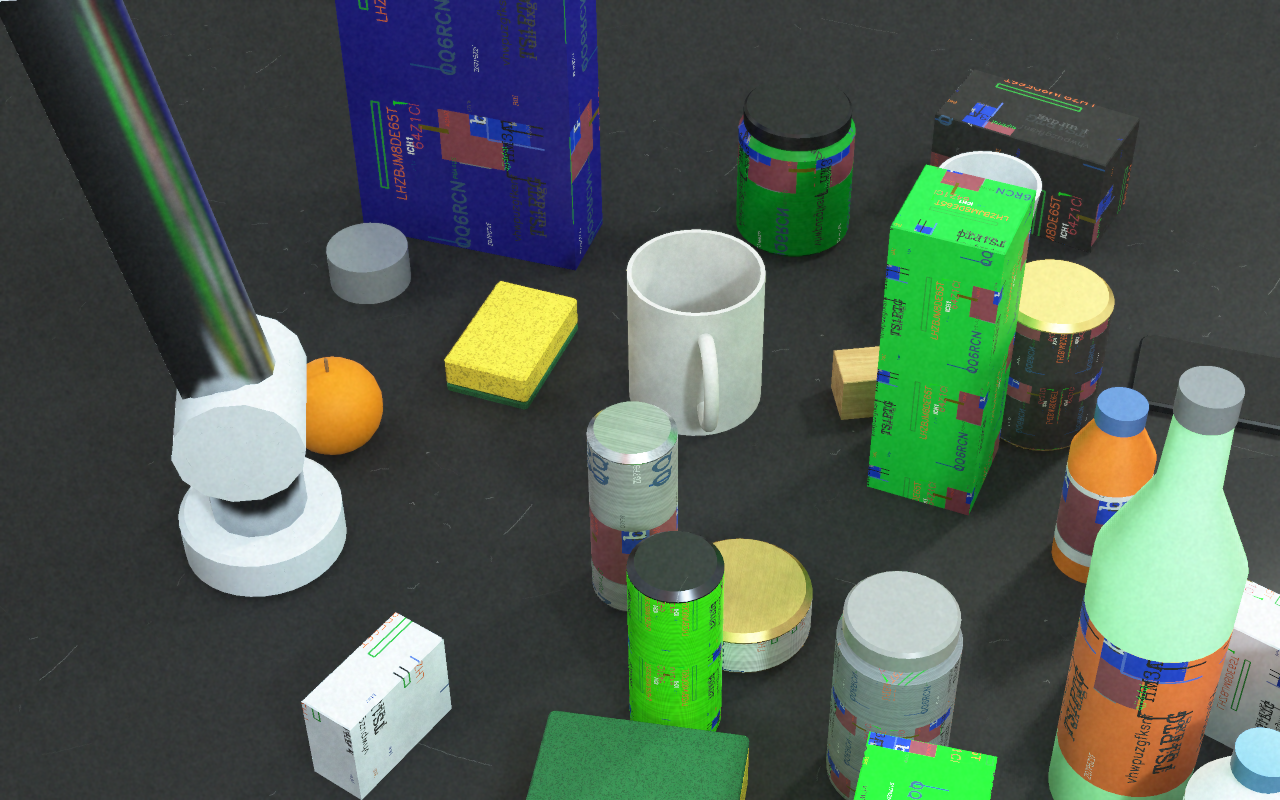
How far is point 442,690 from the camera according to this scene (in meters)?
1.161

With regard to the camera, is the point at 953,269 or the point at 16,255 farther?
the point at 16,255

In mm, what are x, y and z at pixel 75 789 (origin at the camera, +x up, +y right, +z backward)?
(-221, -320, -1139)

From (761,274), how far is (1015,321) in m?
0.169

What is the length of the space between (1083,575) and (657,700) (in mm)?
297

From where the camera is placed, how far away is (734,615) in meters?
1.185

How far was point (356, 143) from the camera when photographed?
4.834ft

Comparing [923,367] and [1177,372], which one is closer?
[923,367]

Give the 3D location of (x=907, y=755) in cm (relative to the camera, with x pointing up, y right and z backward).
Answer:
(-16.7, 12.6, -94.4)

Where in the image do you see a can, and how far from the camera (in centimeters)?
(675, 630), 108.0 centimeters

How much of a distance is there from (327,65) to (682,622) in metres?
0.794

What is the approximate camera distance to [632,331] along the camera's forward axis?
1328 millimetres

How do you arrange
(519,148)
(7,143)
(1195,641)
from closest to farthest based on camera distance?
(1195,641)
(519,148)
(7,143)

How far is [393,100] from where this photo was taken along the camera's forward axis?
143.6cm

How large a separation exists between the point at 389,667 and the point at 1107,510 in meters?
0.436

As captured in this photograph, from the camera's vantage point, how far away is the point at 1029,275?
130.0 centimetres

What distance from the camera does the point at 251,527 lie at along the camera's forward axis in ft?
4.042

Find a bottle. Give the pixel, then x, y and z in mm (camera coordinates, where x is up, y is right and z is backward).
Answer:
[1101, 476], at (-45, 273, -1188)

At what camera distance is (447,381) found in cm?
138.3
